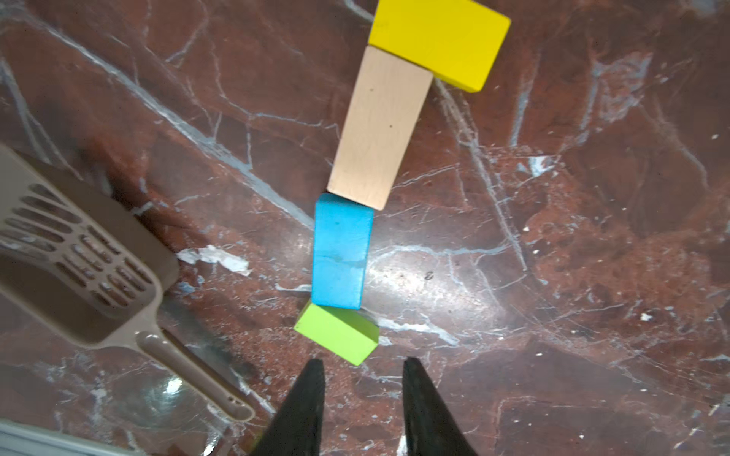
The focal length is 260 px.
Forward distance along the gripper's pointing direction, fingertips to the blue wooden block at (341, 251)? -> Still 53 mm.
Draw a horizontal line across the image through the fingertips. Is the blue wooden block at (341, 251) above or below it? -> In the image, the blue wooden block at (341, 251) is above the fingertips.
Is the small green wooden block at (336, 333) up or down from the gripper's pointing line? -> Go down.
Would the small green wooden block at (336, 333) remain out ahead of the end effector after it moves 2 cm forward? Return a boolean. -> true
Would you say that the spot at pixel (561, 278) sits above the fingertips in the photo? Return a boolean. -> True.
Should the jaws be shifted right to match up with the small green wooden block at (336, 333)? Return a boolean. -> false
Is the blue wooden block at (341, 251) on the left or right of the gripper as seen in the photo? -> It's left for the blue wooden block at (341, 251).
